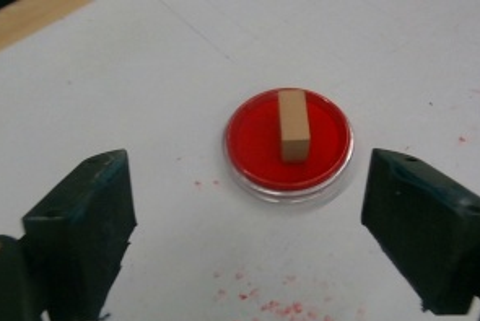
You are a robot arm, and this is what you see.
Query: What does the small tan wooden block at (292, 96) measure across? Don't use digits.
Result: Fifteen millimetres.
Query: What's the biggest dimension of the small tan wooden block at (292, 96)? Don't use digits.
Result: Forty-one millimetres.
Query: What is the depth value of the small tan wooden block at (292, 96)? Don't use digits.
Result: Two hundred millimetres.
